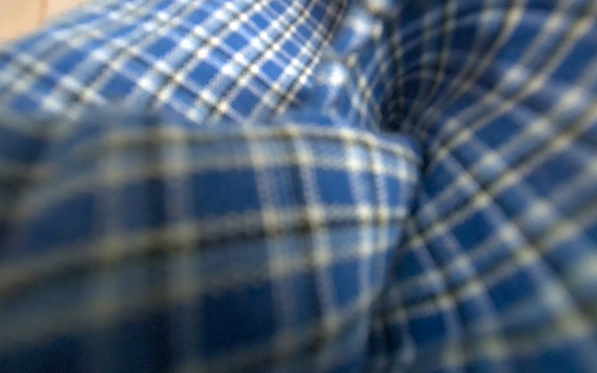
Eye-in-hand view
Please tell me the depth of the point at column 328, row 361 as seen from the camera.
(A) 64 mm
(B) 105 mm

A

Tell me how far into the scene the point at column 277, row 369 sits, measured from the camera.
(A) 113 mm
(B) 61 mm
(C) 33 mm

B

Along the viewing direction, how far away is the point at column 104, row 23?
(A) 246 mm
(B) 68 mm
(C) 129 mm
(D) 468 mm

B

